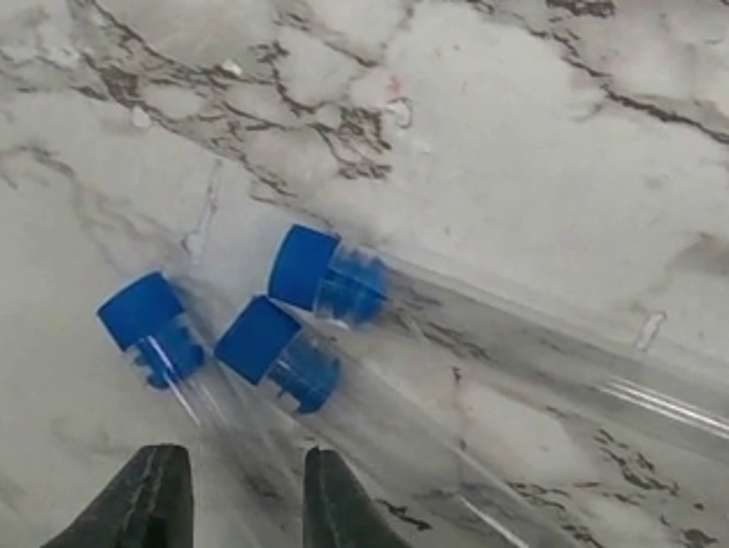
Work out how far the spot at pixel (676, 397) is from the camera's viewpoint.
~16.3cm
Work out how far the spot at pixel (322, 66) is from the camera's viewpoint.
~16.7cm
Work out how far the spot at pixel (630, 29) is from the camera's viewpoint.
~16.2cm
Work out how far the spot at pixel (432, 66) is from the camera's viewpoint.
~16.5cm
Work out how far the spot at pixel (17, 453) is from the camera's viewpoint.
~17.4cm
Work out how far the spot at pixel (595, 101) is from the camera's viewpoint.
~16.3cm
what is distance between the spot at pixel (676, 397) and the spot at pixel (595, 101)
~4.8cm
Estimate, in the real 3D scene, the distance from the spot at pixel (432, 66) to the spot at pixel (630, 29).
~3.1cm
